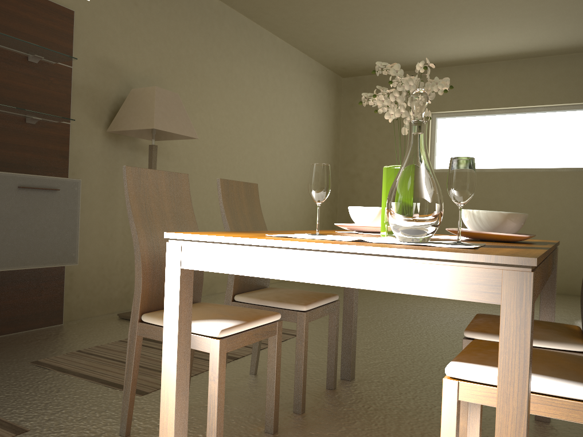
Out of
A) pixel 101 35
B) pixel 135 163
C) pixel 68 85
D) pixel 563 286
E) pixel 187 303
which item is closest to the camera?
pixel 187 303

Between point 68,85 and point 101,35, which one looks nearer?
point 68,85

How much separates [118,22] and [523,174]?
202 inches

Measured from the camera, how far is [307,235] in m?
1.64

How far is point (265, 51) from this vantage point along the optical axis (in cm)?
591

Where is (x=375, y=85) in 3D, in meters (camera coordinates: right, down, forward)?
(1.25, -1.99, 7.57)

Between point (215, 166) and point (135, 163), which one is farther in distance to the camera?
point (215, 166)

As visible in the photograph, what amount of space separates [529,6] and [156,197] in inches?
181

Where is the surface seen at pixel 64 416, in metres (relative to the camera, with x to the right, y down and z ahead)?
(-0.92, 0.81, 2.06)

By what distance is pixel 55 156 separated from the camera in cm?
356

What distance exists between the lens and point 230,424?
2053mm

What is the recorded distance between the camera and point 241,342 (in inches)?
69.4

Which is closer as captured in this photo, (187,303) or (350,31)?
(187,303)

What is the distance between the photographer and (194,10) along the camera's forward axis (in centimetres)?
481

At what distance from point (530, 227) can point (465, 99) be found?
6.29 ft

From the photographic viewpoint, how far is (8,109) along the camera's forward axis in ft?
10.1

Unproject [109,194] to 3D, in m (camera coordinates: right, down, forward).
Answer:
(-1.44, -0.19, 4.03)

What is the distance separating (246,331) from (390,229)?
62 centimetres

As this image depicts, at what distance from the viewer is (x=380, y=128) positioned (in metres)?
7.52

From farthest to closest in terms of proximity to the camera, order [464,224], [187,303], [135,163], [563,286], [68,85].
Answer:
[464,224], [563,286], [135,163], [68,85], [187,303]

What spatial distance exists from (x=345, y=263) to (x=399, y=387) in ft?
5.27

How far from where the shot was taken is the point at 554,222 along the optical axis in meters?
6.38

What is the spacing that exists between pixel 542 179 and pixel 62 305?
5.69 m
